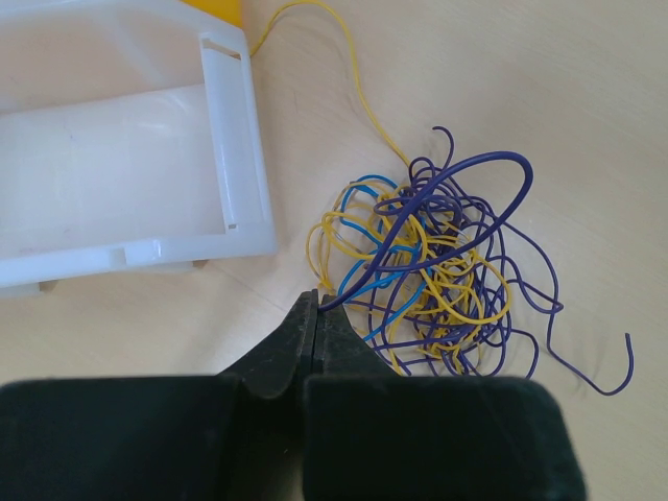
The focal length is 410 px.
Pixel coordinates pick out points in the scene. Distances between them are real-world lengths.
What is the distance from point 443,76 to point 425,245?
0.110 metres

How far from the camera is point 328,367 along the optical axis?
0.081 m

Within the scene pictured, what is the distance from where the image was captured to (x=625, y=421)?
0.780 ft

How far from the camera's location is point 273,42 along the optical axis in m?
0.247

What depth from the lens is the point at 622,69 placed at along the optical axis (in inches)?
9.85

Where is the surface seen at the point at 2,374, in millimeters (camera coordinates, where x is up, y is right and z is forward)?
(-68, -193, 233)

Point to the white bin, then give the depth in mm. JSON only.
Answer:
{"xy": [125, 137], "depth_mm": 237}

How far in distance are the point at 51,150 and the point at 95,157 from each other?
2.6 cm

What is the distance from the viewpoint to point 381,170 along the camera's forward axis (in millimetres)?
244

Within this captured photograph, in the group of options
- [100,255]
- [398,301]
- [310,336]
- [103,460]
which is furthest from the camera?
[398,301]

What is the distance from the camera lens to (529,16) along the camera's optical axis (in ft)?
0.824

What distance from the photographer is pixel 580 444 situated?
237 millimetres

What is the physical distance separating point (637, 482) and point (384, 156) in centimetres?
24.1

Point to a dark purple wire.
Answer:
(449, 183)

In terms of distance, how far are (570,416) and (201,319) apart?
223 mm

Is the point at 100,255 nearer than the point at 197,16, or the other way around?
the point at 100,255

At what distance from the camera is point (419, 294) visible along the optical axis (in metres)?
0.223

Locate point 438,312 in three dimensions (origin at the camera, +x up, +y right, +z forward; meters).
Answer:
(-0.030, 0.055, 0.220)

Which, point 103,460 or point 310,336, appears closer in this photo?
point 103,460
